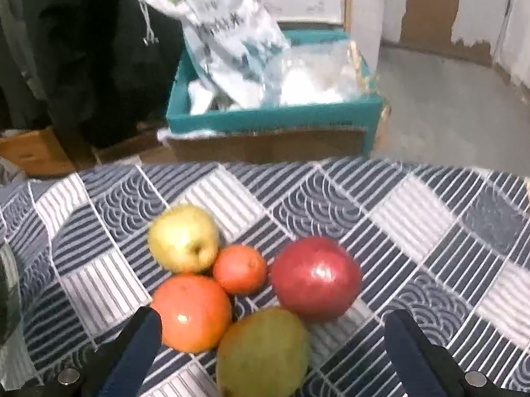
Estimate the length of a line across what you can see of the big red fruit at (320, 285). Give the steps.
Real span ~ 6.7 cm
Edge pixels: (284, 249), (345, 310)
Span in pixels = sqrt((345 - 284)**2 + (310 - 249)**2) = 86 px
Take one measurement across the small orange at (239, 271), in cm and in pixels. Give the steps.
Real span ~ 4.2 cm
Edge pixels: (239, 244), (239, 294)
Span in pixels = 294 - 244 = 50 px
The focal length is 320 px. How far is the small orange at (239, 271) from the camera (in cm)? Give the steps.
Distance from the camera = focal length * real span / span in pixels = 320 * 4.2 / 50 = 26.9 cm
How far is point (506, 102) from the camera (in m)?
1.072
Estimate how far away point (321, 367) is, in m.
0.247
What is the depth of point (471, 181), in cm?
31.4
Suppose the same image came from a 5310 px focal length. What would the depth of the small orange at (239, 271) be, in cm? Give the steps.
Distance from the camera = focal length * real span / span in pixels = 5310 * 4.2 / 50 = 446.0 cm
